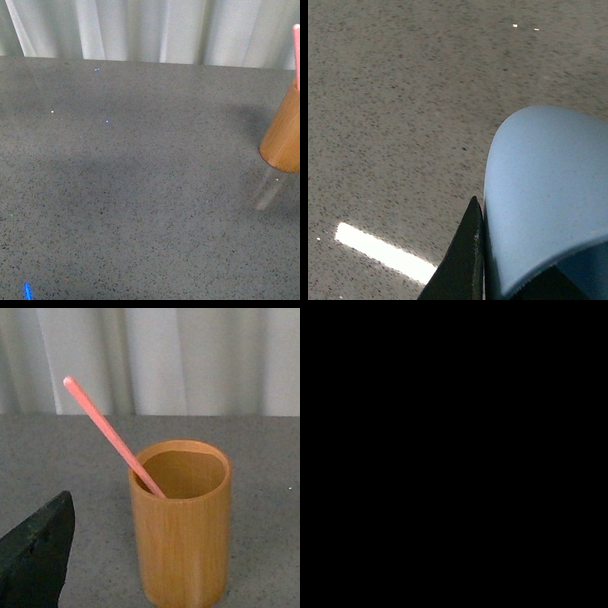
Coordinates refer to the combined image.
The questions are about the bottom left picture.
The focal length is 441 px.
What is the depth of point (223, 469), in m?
0.35
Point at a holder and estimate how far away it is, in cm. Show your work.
Location: (181, 525)
Endpoints: (135, 526), (229, 526)
Size in pixels = 229 − 135 = 94 px
True size ≈ 7.5 cm
Distance from the camera = focal length × true size / size in pixels = 441 × 7.5 / 94 = 35.2 cm
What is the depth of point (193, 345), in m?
0.60
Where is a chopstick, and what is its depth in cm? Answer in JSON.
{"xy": [110, 434], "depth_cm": 32.1}
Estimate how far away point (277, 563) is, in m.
0.42
